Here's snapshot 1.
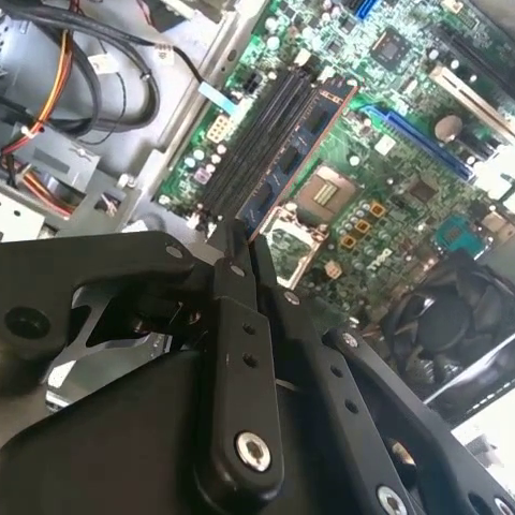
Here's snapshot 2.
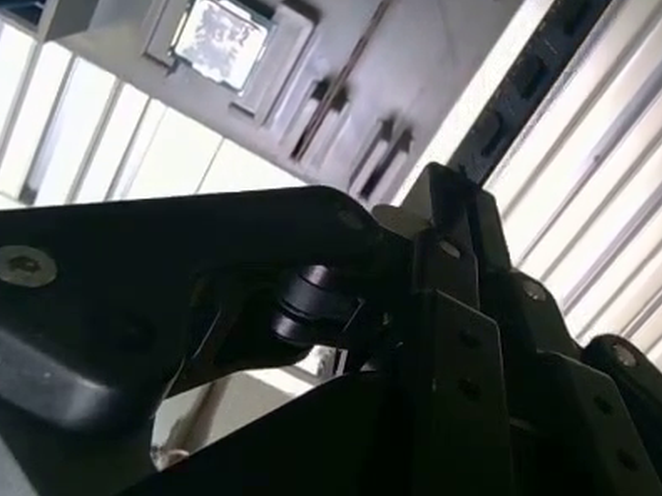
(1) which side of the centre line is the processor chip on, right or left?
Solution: left
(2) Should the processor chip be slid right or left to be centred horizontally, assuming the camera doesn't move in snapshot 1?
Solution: left
